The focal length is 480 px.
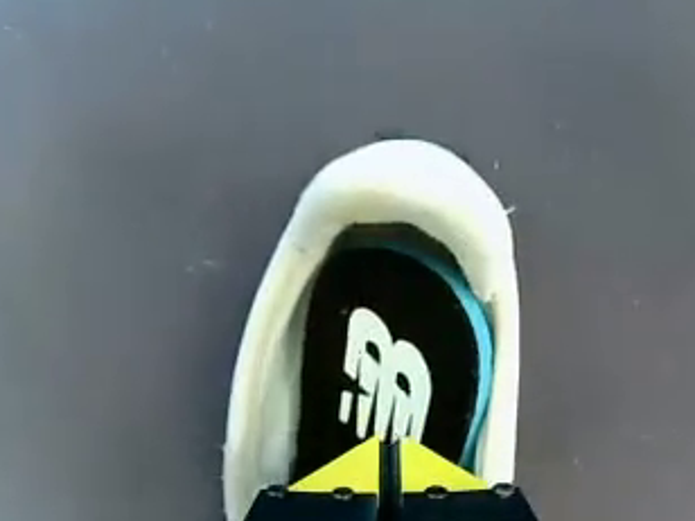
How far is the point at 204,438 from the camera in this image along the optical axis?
0.20 meters

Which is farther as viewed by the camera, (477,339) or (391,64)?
(391,64)

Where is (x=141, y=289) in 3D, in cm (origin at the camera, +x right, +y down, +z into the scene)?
(-9.8, 1.4, 21.1)

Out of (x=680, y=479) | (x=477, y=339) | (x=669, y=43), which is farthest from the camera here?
(x=669, y=43)

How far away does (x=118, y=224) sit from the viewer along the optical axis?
0.21 metres

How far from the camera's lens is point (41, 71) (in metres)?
0.23

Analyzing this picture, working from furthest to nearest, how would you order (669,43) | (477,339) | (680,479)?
(669,43)
(680,479)
(477,339)

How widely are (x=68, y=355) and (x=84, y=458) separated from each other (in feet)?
0.18

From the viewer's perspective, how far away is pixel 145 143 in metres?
0.22

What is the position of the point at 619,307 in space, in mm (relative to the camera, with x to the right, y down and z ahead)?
(128, 23, 199)

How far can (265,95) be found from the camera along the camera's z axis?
0.709ft

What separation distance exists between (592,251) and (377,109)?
0.12 meters

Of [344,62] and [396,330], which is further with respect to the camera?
[344,62]

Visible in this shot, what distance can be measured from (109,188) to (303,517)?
0.20 metres

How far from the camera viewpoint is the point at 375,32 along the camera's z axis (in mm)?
216

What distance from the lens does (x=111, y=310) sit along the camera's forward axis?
21.1cm

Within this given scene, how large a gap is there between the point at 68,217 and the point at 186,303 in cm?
8.2

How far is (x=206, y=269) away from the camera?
21.0cm

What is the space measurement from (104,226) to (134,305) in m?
0.04

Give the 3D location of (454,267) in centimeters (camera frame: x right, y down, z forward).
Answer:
(2.5, 0.2, 10.9)

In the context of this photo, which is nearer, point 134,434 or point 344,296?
point 344,296

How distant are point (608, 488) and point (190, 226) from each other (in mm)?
239

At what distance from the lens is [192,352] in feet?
0.68
